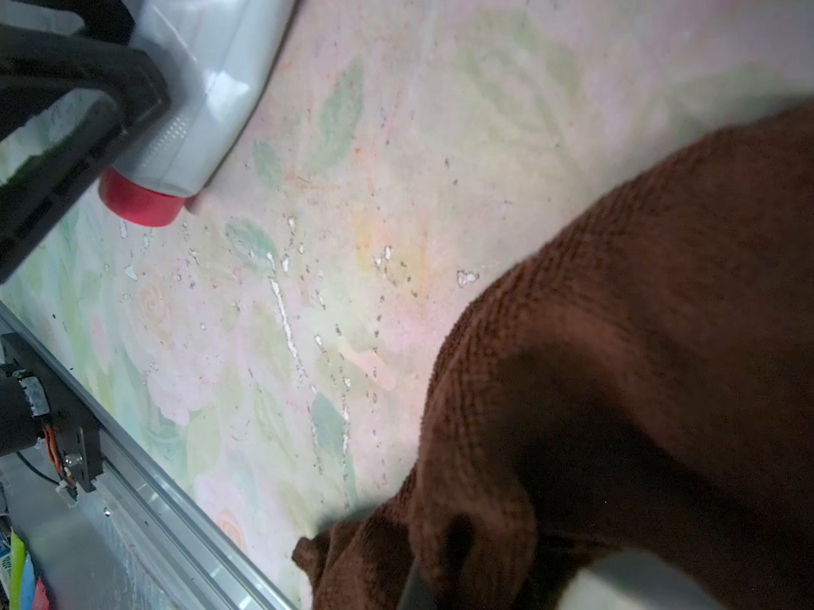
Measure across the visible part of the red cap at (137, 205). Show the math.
True size ≈ 1.6 cm
Opposite edges: (131, 222), (145, 188)
Size in pixels = √((145 - 131)² + (222 - 188)²) = 37 px
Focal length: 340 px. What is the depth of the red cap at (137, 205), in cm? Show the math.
Distance = focal length × true size / size in pixels = 340 × 1.6 / 37 = 14.7 cm
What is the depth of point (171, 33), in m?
0.111
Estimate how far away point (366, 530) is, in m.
0.110
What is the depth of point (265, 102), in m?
0.131
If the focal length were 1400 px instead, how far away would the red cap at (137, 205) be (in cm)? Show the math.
Distance = focal length × true size / size in pixels = 1400 × 1.6 / 37 = 60.5 cm
